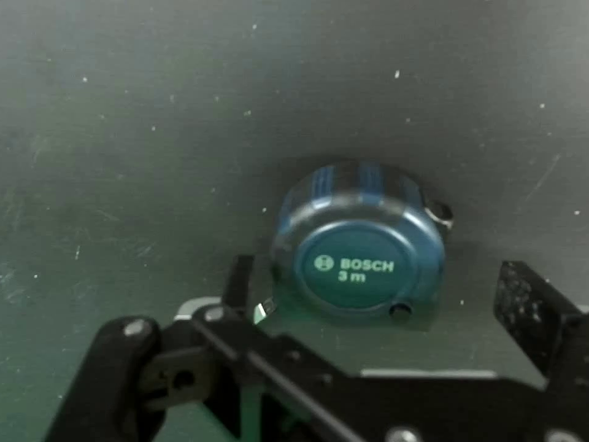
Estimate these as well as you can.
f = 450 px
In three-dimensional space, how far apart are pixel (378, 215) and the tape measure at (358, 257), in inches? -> Roughly 0.6 in
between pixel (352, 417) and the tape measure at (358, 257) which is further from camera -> The tape measure at (358, 257)
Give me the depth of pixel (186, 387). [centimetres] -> Roughly 11.5 cm
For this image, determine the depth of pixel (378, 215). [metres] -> Roughly 0.143 m
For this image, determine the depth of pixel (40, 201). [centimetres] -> Roughly 19.6 cm
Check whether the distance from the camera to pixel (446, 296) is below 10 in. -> Yep
